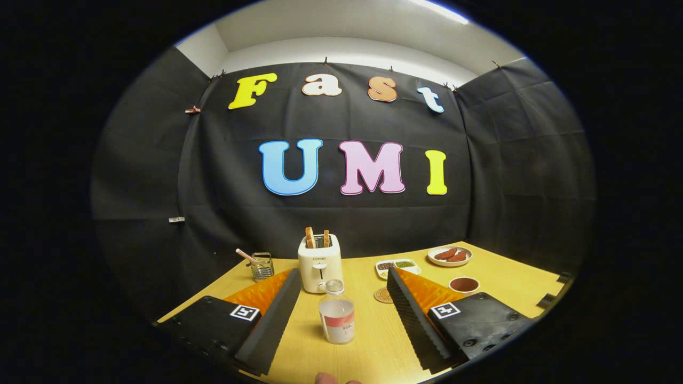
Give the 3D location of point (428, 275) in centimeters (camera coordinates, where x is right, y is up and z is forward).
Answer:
(28.6, -30.3, 50.1)

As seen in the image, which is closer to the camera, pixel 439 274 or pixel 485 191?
pixel 439 274

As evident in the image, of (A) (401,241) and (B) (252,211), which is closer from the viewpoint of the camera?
(B) (252,211)

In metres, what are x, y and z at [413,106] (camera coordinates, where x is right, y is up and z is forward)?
(0.446, 0.696, 0.933)

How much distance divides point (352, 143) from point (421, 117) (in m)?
0.544

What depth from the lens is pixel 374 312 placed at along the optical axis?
1.086 ft

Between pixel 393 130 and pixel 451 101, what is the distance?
79.4 cm

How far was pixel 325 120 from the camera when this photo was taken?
2.653ft

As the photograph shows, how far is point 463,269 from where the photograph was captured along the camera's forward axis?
19.34 inches

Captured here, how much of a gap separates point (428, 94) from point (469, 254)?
4.089ft

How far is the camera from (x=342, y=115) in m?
0.828

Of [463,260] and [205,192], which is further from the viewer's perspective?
[205,192]

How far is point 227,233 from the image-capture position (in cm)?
69.1

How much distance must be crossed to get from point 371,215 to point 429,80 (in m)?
1.356

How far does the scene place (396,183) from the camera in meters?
0.869

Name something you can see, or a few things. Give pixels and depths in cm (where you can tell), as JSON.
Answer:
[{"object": "striped stick", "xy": [244, 254], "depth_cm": 43.5}, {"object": "light wooden desk", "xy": [506, 282]}, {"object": "red-and-white label", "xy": [337, 314], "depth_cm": 22.3}, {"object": "cream toaster", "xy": [319, 263], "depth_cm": 43.2}, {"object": "round brown cork coaster", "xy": [383, 294], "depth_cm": 40.9}, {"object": "brown cup", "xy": [463, 284], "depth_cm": 30.4}]

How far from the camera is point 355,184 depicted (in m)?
0.821

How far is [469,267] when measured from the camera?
1.616 feet
